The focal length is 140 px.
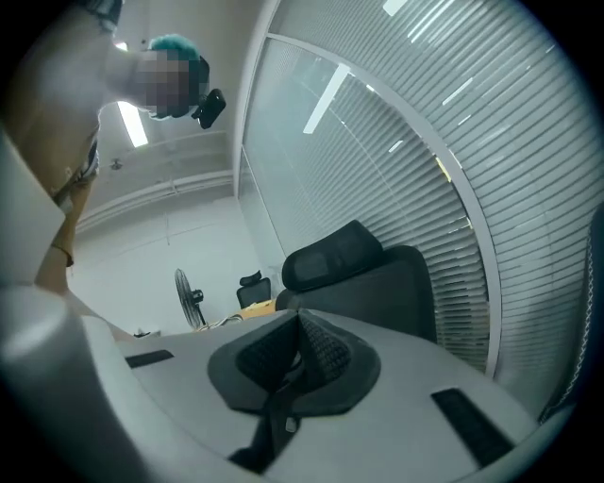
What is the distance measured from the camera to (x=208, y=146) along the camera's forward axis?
199.8 centimetres

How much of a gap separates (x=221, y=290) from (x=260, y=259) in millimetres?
803

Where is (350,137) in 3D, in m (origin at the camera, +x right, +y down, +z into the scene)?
(0.168, -0.352, 0.422)

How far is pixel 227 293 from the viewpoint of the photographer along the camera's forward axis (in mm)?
1939

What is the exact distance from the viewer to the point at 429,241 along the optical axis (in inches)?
12.43

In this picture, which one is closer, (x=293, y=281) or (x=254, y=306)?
(x=293, y=281)

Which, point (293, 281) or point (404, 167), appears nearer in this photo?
point (404, 167)

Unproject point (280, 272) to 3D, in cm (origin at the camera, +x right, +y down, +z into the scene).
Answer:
(-21.2, 33.6, 138.2)

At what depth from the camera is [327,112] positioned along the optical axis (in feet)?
1.496

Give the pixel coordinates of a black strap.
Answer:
[276,418]

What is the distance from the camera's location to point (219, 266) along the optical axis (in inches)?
79.55

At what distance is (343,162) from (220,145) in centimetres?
270.3

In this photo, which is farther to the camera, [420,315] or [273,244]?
[273,244]

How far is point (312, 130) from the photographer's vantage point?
548 mm

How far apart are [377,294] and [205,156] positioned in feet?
10.031

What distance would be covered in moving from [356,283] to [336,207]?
320 mm

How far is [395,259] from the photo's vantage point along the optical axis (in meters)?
0.354

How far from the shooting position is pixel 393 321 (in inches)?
11.46
